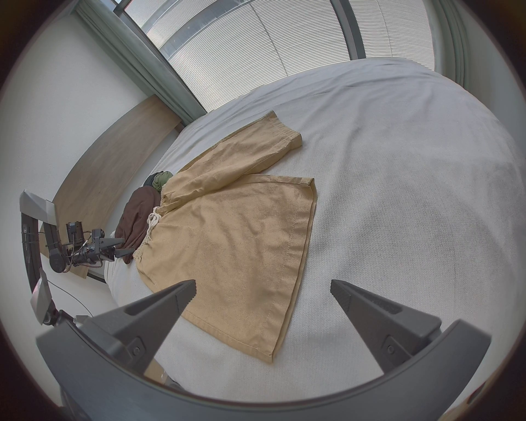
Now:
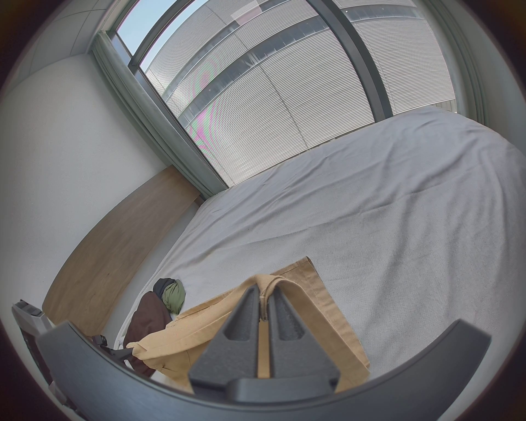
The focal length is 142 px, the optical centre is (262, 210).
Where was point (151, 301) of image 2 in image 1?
[142, 190]
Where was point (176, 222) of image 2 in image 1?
[160, 145]
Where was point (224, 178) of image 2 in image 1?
[204, 106]
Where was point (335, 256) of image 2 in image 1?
[284, 114]
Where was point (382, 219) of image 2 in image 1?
[320, 97]
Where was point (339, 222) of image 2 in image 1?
[291, 102]
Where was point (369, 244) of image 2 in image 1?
[307, 106]
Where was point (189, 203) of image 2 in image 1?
[170, 129]
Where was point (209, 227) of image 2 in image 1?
[192, 136]
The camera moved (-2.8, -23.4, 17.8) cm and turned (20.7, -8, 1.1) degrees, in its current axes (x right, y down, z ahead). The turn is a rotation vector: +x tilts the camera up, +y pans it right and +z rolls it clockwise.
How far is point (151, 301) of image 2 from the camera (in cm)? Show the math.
Same point in image 1: (142, 190)
Lens distortion: too large to triangulate
Depth by eye ~ 40.8 cm
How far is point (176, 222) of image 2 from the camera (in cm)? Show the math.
Same point in image 1: (160, 145)
Lens distortion: too large to triangulate
Depth by eye ~ 106.0 cm
